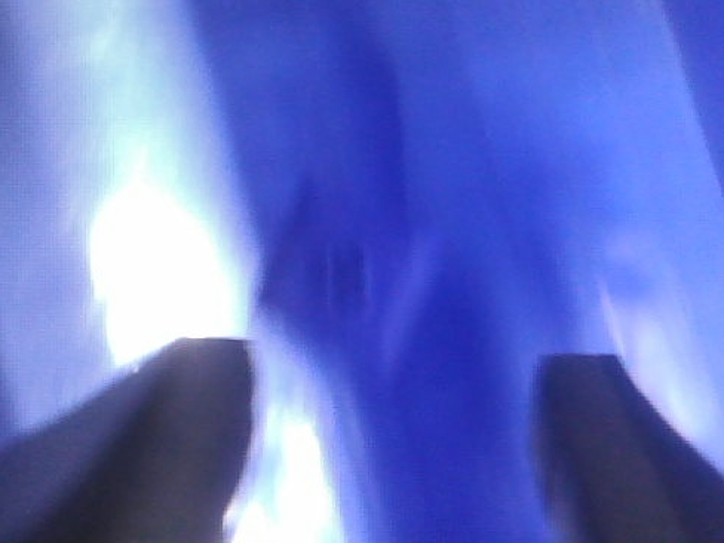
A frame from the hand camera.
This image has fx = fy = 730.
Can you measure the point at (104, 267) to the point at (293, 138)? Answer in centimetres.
approximately 8.5 centimetres

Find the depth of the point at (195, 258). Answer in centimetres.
approximately 27.9 centimetres

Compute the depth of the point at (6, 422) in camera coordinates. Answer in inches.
approximately 10.6 inches

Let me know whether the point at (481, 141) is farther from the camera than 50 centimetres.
no

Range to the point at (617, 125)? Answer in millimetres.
approximately 295 millimetres

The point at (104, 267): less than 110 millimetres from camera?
no

